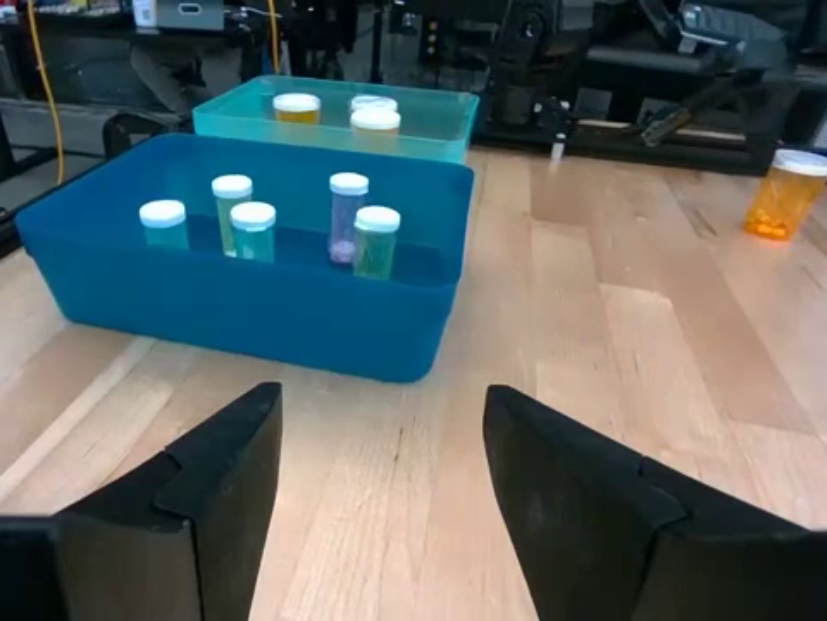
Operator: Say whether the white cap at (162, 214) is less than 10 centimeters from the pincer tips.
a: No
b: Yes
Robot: a: No
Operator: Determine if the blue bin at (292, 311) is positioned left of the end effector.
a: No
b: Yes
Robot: b: Yes
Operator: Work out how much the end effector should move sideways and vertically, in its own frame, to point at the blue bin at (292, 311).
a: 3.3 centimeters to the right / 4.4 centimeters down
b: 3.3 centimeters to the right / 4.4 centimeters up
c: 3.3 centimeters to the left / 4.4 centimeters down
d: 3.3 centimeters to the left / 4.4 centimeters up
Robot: c: 3.3 centimeters to the left / 4.4 centimeters down
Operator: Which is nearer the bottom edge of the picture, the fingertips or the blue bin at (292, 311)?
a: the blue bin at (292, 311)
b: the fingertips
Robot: b: the fingertips
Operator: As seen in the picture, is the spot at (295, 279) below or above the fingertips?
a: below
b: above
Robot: b: above
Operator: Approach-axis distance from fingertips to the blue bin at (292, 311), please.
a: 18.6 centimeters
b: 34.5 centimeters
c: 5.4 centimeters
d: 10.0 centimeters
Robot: a: 18.6 centimeters
